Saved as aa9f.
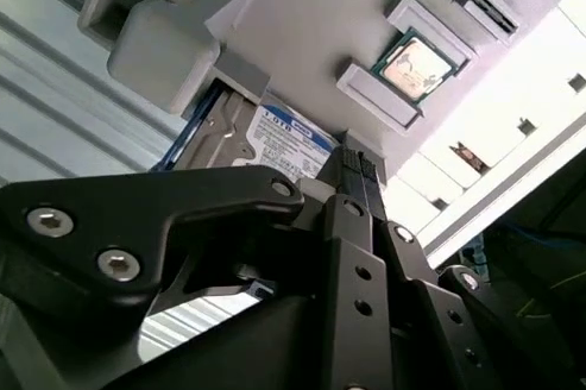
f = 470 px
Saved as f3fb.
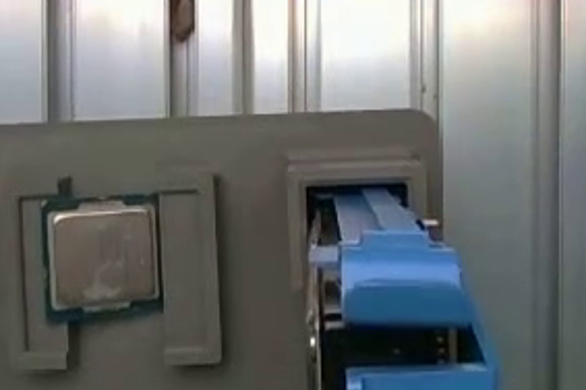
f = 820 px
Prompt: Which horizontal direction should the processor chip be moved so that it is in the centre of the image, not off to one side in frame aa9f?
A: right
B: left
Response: B

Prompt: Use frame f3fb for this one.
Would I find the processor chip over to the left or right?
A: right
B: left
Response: B

